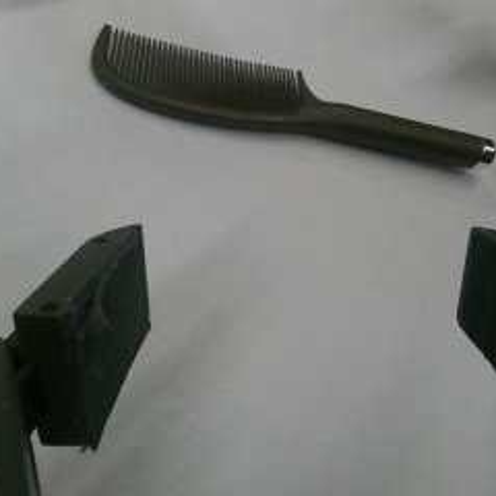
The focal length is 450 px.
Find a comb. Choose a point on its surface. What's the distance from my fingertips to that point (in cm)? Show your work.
Where the fingertips would meet: pixel (298, 256), depth ≈ 11.2 cm
Comb: pixel (275, 98), depth ≈ 22.9 cm
Forward = object depth - fingertip depth = 22.9 - 11.2 = 11.7 cm
Right of the fingertips ≈ -0.1 cm
Down from the fingertips ≈ -7.9 cm
Distance = √(forward² + right² + down²) = √(11.7² + (-0.1)² + (-7.9)²) = 14.1 cm
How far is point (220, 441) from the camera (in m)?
0.141
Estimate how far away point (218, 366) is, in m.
0.153
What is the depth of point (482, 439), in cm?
17.9
